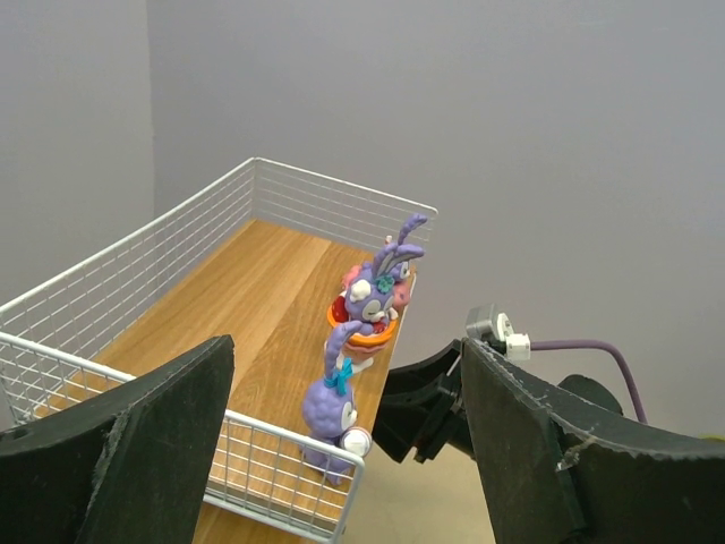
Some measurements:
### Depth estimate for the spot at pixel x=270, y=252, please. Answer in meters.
I'd estimate 0.438m.

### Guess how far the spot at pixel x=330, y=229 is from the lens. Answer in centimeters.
Depth: 59.8cm.

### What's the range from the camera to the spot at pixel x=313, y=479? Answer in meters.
Looks like 0.247m.

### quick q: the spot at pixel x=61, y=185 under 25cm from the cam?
No.

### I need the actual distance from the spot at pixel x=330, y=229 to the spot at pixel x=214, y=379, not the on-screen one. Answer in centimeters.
It comes to 47.8cm.

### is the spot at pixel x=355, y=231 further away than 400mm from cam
Yes.

